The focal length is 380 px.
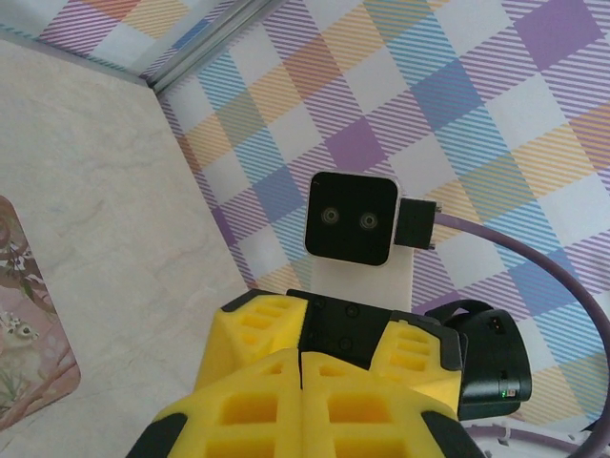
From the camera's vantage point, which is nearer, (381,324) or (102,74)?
(381,324)

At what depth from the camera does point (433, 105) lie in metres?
0.637

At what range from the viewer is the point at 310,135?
720mm

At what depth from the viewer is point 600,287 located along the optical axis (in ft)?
1.911

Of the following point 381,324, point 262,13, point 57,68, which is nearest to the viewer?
point 381,324

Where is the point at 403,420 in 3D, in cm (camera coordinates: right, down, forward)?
(1.7, 3.1, 6.0)

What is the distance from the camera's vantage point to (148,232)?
0.566 m

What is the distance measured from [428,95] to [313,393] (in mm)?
663

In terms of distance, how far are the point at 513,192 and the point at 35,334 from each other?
65.7 centimetres

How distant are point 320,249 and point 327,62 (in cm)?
60.7

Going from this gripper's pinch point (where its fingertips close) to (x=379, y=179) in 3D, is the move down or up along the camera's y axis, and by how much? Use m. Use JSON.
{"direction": "up", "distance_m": 0.058}

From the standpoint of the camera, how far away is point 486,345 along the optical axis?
22.1cm

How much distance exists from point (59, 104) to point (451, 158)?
61.4 cm

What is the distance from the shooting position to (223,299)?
2.127ft

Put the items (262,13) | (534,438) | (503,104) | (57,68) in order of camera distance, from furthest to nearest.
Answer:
1. (262,13)
2. (503,104)
3. (57,68)
4. (534,438)

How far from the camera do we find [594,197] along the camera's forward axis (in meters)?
0.571

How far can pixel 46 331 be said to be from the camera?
11.60 inches

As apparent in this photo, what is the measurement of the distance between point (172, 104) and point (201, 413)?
2.818 feet

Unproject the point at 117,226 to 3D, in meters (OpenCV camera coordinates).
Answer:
(-0.253, -0.005, 0.519)

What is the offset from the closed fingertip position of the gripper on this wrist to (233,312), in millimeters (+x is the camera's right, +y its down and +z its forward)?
(-24, -6, 39)

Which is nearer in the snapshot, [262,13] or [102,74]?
[102,74]

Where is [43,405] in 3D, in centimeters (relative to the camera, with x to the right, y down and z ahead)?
(-18.7, 12.8, 27.0)

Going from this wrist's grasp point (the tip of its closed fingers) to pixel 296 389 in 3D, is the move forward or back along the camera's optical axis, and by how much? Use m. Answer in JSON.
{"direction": "back", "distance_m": 0.022}

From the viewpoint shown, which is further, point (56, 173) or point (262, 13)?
point (262, 13)

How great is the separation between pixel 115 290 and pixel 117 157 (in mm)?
225

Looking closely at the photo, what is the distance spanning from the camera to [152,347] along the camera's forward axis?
0.477 meters

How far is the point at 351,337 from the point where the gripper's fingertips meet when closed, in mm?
79
